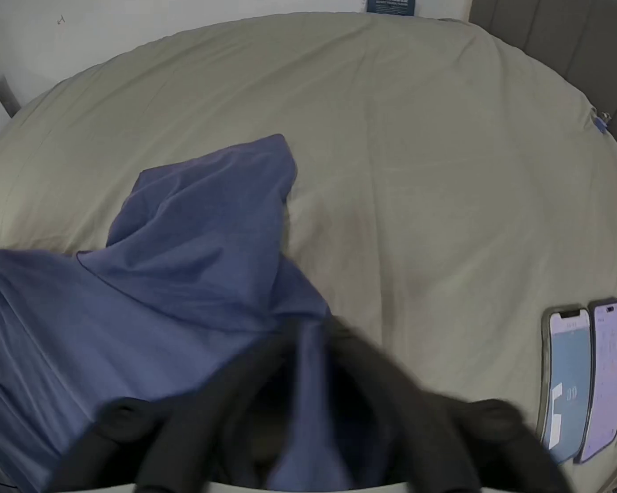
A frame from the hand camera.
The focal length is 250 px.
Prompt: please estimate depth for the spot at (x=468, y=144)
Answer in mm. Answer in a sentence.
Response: The distance from the camera to the spot at (x=468, y=144) is 214 millimetres.

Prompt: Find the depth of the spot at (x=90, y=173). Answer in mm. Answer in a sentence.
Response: From where the picture was taken, the spot at (x=90, y=173) is about 226 millimetres away.

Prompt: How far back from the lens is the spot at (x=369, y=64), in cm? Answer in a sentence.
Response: The camera is separated from the spot at (x=369, y=64) by 29.3 centimetres.

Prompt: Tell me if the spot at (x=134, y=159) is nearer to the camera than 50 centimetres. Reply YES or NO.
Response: YES.

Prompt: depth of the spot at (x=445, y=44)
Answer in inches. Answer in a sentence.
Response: Looking through the camera, the spot at (x=445, y=44) is about 13.3 inches away.

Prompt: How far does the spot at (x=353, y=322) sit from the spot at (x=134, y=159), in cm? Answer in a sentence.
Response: The direct distance between the spot at (x=134, y=159) and the spot at (x=353, y=322) works out to 27.8 centimetres.

